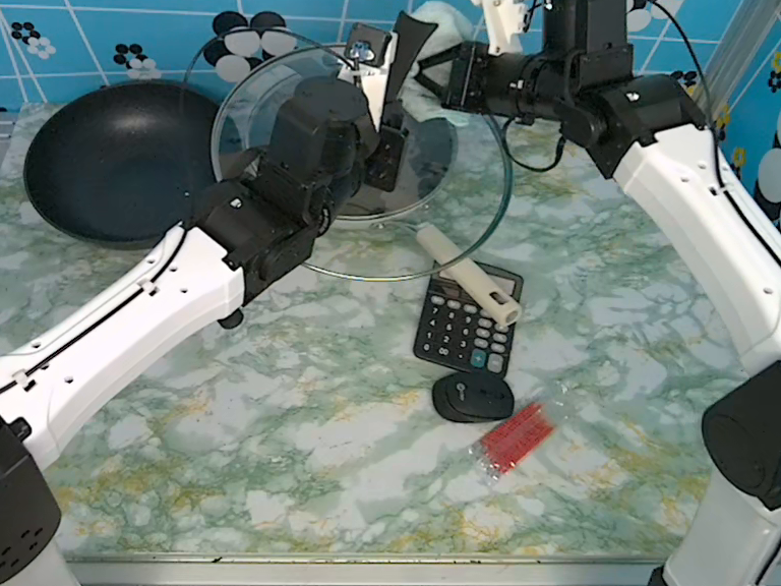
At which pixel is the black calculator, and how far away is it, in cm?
(459, 312), 97.5 cm
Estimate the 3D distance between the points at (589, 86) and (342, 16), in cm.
56.9
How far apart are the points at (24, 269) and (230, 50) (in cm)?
44.8
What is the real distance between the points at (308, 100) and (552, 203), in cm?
68.3
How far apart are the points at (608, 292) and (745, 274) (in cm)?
55.1
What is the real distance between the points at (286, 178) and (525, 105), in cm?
25.9
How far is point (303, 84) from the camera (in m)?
0.563
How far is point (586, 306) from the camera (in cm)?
100.7
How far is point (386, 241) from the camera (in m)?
1.076
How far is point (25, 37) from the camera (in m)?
1.150
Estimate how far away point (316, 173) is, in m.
0.564
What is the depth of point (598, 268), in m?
1.046
